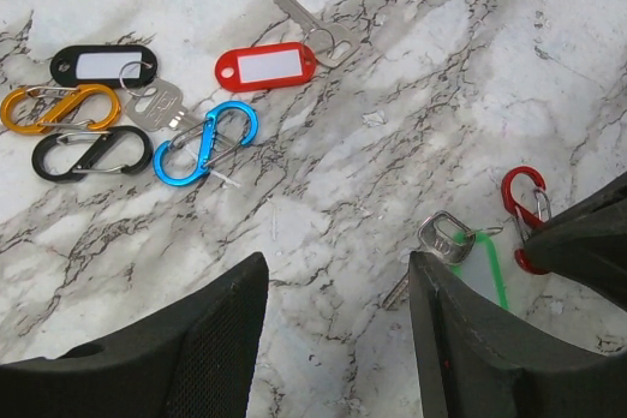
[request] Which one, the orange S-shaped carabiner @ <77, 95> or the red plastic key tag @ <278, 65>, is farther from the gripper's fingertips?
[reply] the orange S-shaped carabiner
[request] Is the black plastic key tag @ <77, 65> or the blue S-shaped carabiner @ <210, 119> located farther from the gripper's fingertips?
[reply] the black plastic key tag
